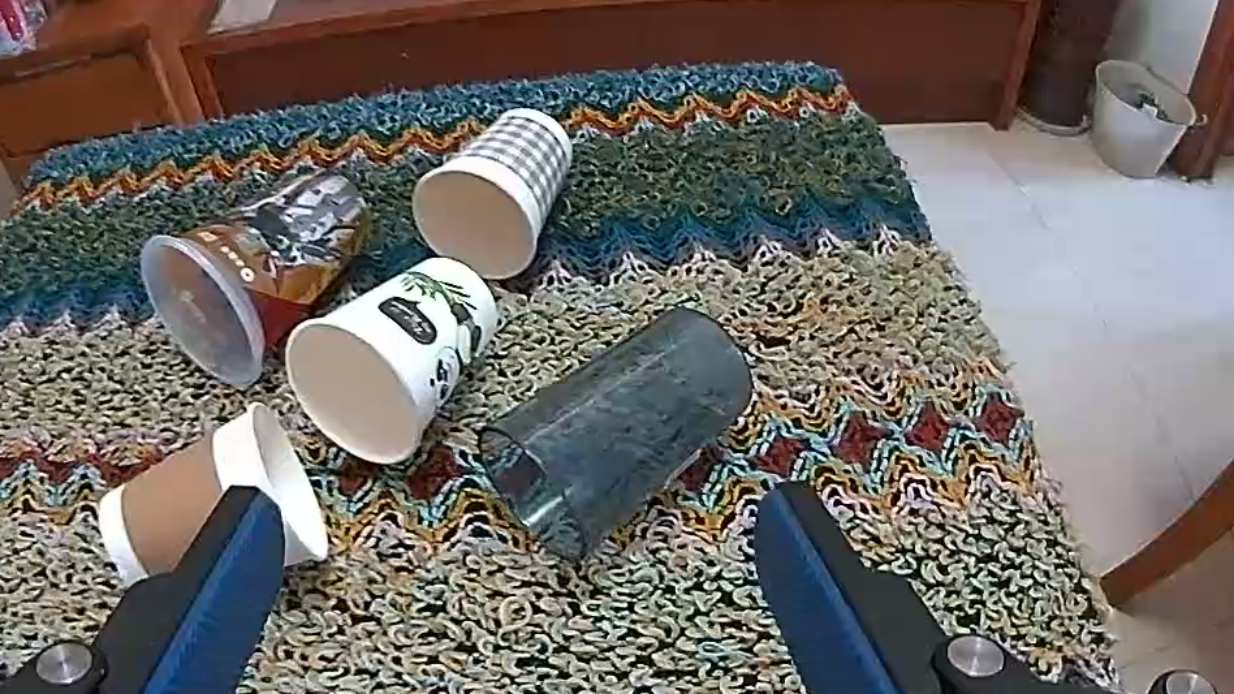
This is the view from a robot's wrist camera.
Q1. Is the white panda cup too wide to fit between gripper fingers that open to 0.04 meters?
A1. yes

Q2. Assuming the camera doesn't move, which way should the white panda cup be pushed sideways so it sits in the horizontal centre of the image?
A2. right

